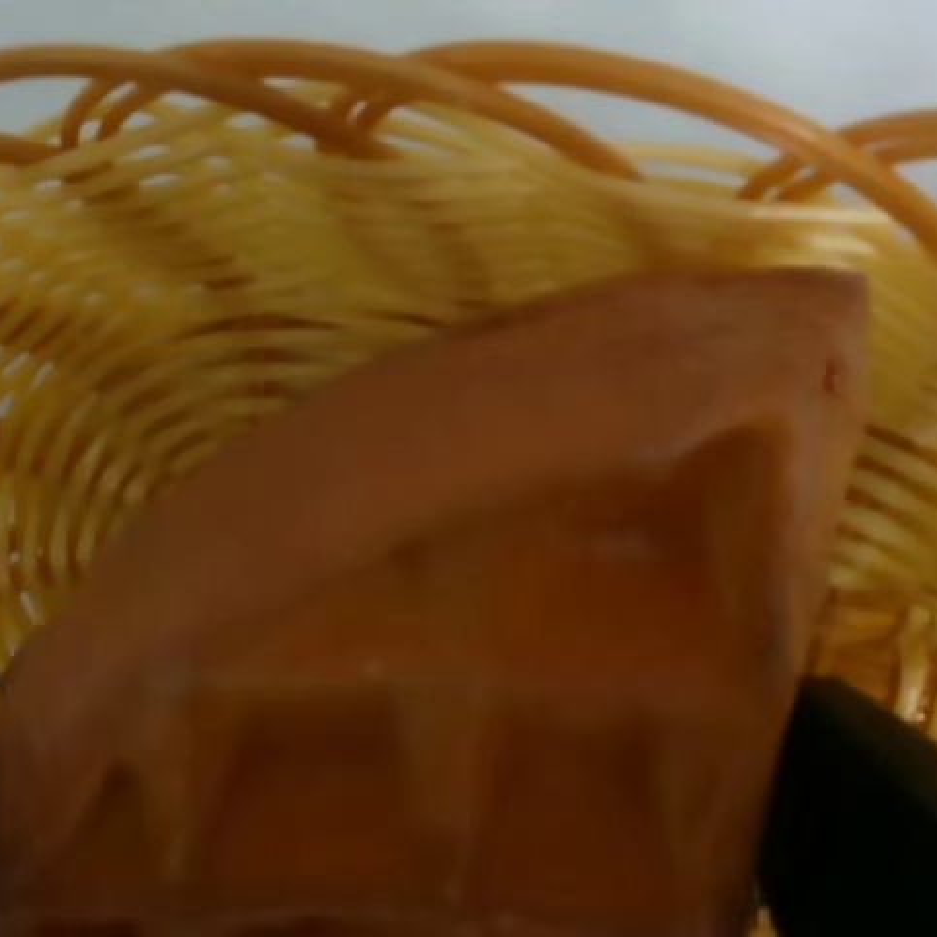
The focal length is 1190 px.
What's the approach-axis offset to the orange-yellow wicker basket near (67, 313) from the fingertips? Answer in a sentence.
For the fingertips to be even with the orange-yellow wicker basket near (67, 313), the arm must advance 0.039 metres.

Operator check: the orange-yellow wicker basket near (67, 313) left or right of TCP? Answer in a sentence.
To reach the orange-yellow wicker basket near (67, 313), the hand has to go left.

